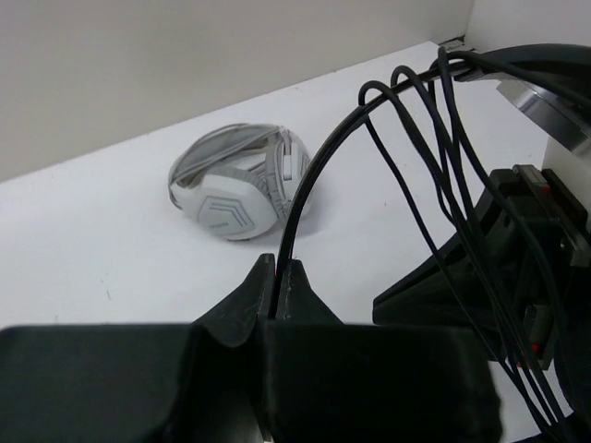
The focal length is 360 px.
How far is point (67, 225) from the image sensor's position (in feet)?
1.723

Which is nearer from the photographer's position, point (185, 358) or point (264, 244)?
point (185, 358)

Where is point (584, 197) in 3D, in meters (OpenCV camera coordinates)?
(0.131, -0.013, 0.162)

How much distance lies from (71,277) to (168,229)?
0.135 metres

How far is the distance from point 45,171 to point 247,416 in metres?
0.693

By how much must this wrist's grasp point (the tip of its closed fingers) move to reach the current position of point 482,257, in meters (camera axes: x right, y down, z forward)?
(0.098, -0.001, 0.028)

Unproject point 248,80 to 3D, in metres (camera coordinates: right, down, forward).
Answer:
(-0.086, -0.266, 0.667)

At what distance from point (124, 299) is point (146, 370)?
0.458 m

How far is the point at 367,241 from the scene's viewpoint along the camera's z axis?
46.2 centimetres

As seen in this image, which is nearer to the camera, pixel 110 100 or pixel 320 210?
pixel 320 210

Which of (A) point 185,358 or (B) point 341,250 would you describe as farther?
(B) point 341,250

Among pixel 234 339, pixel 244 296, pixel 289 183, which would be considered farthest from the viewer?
pixel 289 183

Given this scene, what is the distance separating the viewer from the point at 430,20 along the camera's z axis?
2.448 feet

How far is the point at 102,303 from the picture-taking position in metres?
0.438

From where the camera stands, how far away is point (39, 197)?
1.864 feet

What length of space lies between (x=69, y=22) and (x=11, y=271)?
34.9 cm

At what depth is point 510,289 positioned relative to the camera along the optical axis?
7.40 inches

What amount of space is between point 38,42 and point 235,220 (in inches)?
15.04

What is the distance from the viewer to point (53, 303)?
0.443m

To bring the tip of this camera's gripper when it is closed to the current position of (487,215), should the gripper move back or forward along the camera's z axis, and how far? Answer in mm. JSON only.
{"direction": "forward", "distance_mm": 54}

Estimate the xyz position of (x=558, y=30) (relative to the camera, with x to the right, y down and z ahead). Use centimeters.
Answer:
(46.2, -34.1, 63.2)

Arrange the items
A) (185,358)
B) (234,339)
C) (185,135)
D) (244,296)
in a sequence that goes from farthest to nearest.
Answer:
(185,135) > (244,296) > (234,339) > (185,358)

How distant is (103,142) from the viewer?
2.068 ft

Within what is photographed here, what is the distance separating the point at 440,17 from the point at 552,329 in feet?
2.522

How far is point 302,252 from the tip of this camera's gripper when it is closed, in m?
0.312

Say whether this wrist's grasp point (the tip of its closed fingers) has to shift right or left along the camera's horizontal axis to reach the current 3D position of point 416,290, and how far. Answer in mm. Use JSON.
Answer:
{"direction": "right", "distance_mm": 80}

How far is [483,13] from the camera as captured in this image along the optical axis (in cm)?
75.5
